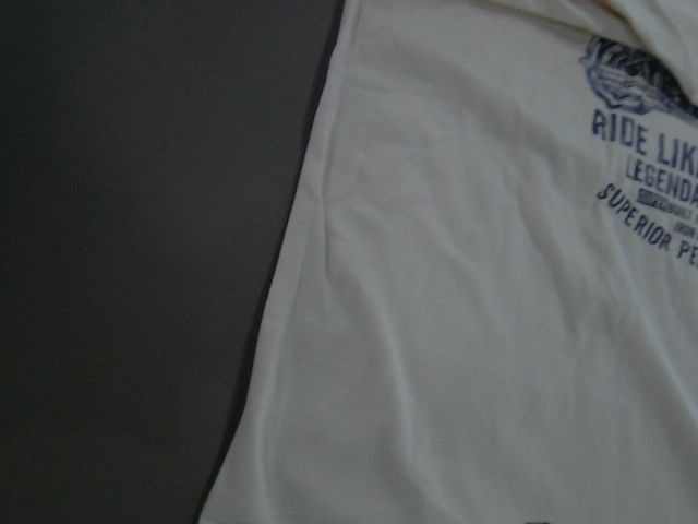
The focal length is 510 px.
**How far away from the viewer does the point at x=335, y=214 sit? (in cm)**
Roughly 26.3 centimeters.

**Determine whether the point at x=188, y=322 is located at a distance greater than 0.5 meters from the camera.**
nope

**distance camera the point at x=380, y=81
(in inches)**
It's 11.3 inches away.

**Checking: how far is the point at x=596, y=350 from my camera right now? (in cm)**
I'd say 30.1 centimeters.

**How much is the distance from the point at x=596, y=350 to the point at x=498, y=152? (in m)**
Roughly 0.131 meters.

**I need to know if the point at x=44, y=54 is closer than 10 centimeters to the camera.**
nope

